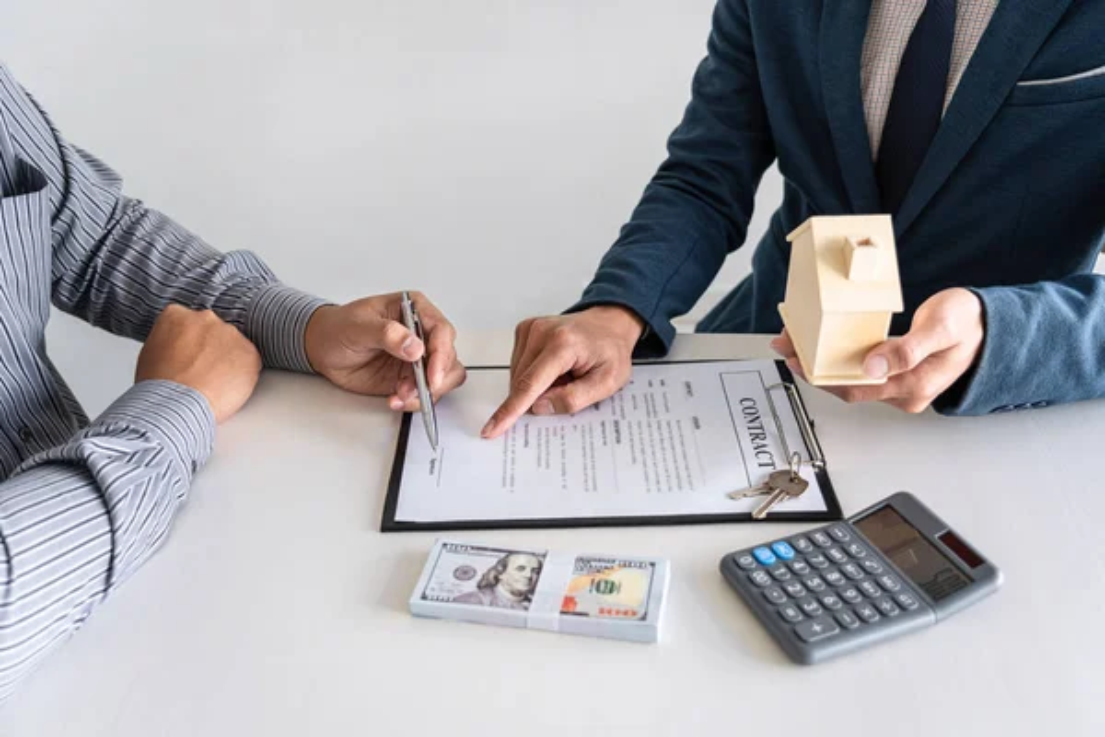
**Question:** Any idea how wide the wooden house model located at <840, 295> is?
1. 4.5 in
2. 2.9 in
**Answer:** 2

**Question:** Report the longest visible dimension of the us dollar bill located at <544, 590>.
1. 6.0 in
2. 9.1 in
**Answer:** 1

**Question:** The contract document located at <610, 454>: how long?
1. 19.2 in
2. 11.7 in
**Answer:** 2

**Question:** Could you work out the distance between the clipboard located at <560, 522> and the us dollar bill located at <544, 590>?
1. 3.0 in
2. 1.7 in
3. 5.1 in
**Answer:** 1

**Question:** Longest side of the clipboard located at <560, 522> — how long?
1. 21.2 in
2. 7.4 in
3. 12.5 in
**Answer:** 3

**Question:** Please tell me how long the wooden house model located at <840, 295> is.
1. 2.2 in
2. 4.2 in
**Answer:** 2

